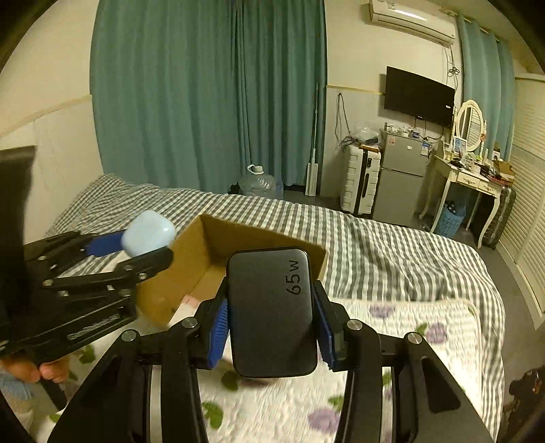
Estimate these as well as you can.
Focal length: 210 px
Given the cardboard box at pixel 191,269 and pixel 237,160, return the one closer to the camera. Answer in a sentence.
Between pixel 237,160 and the cardboard box at pixel 191,269, the nearer to the camera turns out to be the cardboard box at pixel 191,269.
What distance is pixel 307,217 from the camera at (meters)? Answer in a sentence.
Pixel 307,217 lies at roughly 0.50 m from the camera.
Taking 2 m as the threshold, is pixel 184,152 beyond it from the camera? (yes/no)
no
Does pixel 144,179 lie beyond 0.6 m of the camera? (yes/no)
yes
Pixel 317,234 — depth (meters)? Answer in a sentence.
Pixel 317,234 appears at a camera distance of 0.45 m.
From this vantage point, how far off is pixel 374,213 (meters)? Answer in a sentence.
In camera coordinates, pixel 374,213 has a depth of 1.71 m.
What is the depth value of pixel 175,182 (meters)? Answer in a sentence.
Pixel 175,182 appears at a camera distance of 1.39 m.
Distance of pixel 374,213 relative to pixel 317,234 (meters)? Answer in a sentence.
Pixel 317,234 and pixel 374,213 sit about 1.51 m from each other.
